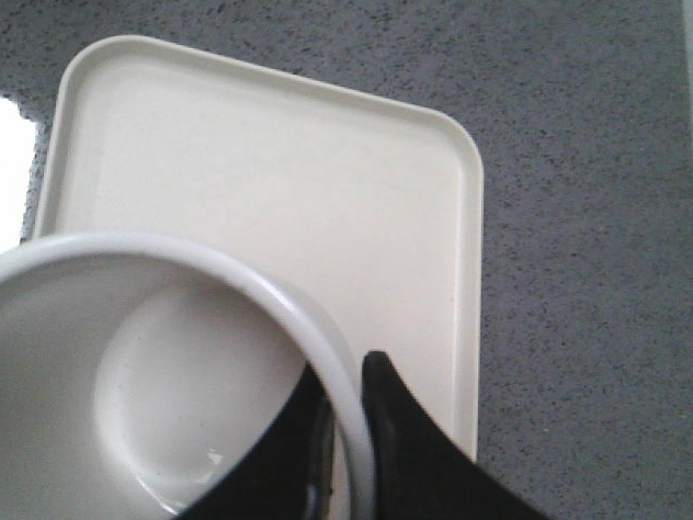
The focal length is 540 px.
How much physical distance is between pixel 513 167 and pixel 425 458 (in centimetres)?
29.5

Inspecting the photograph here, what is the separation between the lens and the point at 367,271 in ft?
0.967

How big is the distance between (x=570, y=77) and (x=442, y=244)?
15.8 centimetres

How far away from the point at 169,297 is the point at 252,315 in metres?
0.024

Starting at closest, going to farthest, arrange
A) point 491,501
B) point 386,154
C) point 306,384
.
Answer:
point 491,501 → point 306,384 → point 386,154

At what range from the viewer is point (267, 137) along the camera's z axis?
28.4 centimetres

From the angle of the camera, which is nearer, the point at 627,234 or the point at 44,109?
the point at 44,109

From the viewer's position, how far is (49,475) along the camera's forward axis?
132 millimetres

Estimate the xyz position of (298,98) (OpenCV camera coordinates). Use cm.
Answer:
(-2.6, -8.7, 29.0)

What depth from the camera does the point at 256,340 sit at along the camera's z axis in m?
0.159

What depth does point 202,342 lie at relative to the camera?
0.157 meters

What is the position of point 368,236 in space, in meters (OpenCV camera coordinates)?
(0.012, -0.013, 0.297)

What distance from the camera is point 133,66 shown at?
263 millimetres

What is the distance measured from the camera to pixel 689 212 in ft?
1.283

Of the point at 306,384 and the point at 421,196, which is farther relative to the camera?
the point at 421,196

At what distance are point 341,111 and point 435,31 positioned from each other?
88mm

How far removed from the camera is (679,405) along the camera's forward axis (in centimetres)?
36.6

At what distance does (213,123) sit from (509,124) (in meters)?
0.185

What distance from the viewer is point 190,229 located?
26.4cm

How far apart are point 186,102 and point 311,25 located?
86mm

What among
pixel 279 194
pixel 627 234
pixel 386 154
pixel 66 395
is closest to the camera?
pixel 66 395

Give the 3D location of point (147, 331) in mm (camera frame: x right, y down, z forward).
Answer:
(-56, 20, 154)

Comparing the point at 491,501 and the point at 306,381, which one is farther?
the point at 306,381
